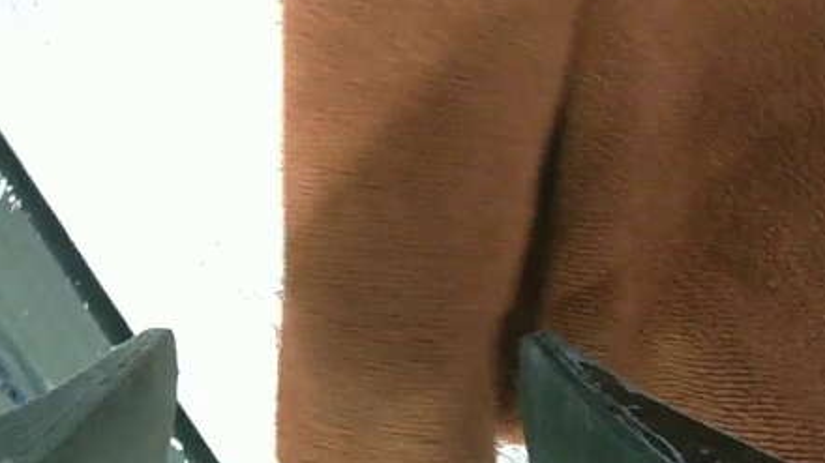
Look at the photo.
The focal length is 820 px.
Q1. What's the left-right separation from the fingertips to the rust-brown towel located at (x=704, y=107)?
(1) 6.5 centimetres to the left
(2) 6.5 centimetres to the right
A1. (2) 6.5 centimetres to the right

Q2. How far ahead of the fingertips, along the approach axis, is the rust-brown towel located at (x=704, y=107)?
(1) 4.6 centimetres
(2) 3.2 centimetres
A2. (2) 3.2 centimetres

